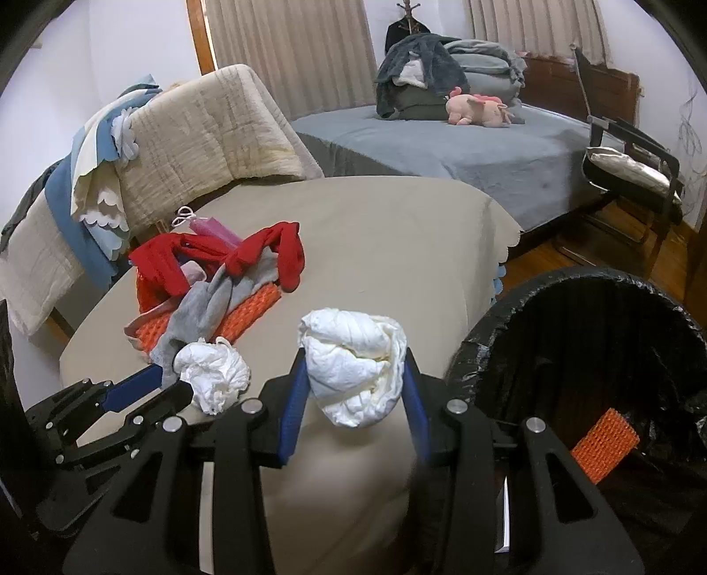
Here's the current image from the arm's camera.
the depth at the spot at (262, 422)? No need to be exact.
73 millimeters
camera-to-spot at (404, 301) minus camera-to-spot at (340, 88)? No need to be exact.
-1832 millimeters
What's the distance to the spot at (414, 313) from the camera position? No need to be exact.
223 millimeters
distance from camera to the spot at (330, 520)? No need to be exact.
117 millimeters
